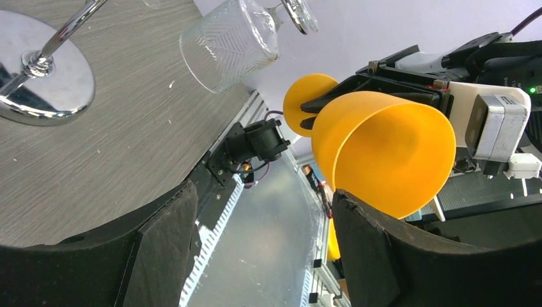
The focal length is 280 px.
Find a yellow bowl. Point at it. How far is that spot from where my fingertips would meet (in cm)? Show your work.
Where the fingertips would meet: pixel (265, 188), depth: about 14.9 cm
Yellow bowl: pixel (383, 135), depth: about 22.5 cm
Forward = object depth - fingertip depth = 22.5 - 14.9 = 7.6 cm
Right of the fingertips: about 9.5 cm
Down from the fingertips: about -3.3 cm
Straight-line distance = sqrt(forward^2 + right^2 + down^2) = sqrt(7.6^2 + 9.5^2 + (-3.3)^2) = 12.6 cm
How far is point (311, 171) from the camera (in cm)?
104.3
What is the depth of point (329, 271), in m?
0.898
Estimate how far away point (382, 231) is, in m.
0.082
